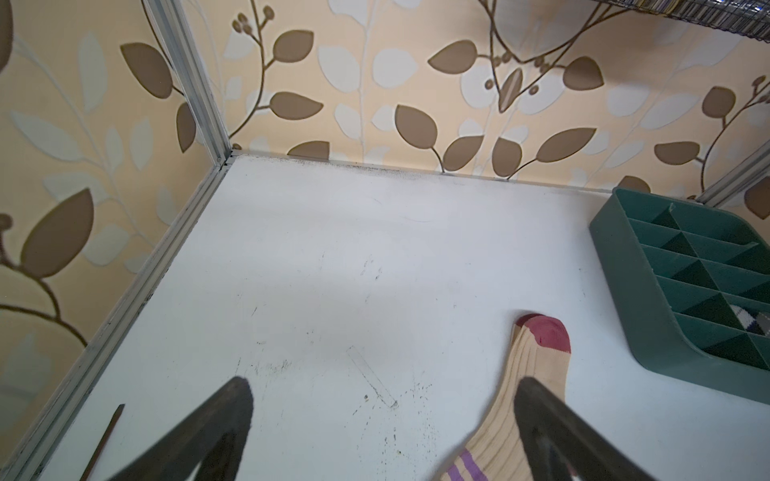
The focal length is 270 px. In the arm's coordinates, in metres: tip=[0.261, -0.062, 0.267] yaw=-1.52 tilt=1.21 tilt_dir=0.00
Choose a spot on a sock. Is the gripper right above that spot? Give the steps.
Sock: pixel (493, 458)
Going straight down, the gripper lands at: (349, 468)
Error right in the image ≈ 0.159 m
Error up in the image ≈ 0.008 m
Image right, in the arm's axes = (cos(yaw), sin(yaw)) = (cos(-1.52), sin(-1.52)) = (0.051, -0.999)
Image up, in the arm's axes = (-sin(yaw), cos(yaw)) = (0.999, 0.051)
Move = error right · image right + error up · image up = 0.159 · (0.051, -0.999) + 0.008 · (0.999, 0.051) = (0.016, -0.158) m
Goal = tip + move = (0.261, -0.062) + (0.016, -0.158) = (0.277, -0.220) m
Distance to move = √(0.016² + (-0.158)²) = 0.159 m
Lined up (within 0.02 m)? 0.159 ≥ 0.02, so no
